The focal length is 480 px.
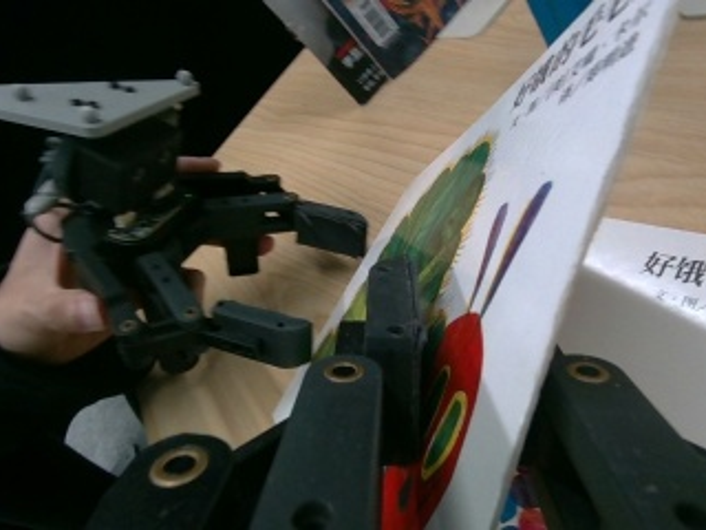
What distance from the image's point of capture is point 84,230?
0.22 m

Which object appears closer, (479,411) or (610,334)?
(479,411)

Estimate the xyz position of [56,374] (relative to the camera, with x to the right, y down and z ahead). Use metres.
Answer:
(-0.166, 0.062, 0.283)

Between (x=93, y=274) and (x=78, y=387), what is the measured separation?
0.442 ft

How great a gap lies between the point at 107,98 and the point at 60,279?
97mm

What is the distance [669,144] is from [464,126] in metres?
0.12

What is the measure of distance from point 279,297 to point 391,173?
0.10m

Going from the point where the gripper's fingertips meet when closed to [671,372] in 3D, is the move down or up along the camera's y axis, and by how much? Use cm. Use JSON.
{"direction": "down", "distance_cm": 2.3}

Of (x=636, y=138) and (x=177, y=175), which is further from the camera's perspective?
(x=177, y=175)

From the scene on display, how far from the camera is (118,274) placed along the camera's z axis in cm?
21.3

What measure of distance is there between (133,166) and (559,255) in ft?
0.59

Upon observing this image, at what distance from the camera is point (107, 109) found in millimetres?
192

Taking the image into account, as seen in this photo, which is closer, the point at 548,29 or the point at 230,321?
the point at 230,321

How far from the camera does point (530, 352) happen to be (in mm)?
66

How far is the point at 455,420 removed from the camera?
7.9 cm

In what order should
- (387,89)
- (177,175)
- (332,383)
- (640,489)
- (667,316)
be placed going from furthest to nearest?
1. (387,89)
2. (177,175)
3. (667,316)
4. (332,383)
5. (640,489)

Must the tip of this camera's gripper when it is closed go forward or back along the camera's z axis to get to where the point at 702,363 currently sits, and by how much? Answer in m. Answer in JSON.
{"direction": "forward", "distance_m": 0.019}

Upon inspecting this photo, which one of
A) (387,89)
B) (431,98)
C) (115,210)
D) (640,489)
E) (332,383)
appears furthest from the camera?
(387,89)

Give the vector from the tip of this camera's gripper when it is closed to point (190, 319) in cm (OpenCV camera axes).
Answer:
(-8.0, 1.2, 7.7)

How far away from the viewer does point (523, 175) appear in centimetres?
9.2

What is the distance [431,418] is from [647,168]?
0.491 feet

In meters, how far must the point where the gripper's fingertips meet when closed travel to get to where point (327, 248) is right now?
0.15

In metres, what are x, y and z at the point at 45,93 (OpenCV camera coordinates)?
(-0.119, -0.067, 0.196)

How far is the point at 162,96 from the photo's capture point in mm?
206

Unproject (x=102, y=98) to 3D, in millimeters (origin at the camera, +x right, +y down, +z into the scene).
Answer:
(-99, -66, 198)

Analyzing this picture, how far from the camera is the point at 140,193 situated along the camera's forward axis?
214mm

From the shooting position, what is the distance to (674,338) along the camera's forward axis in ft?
0.46
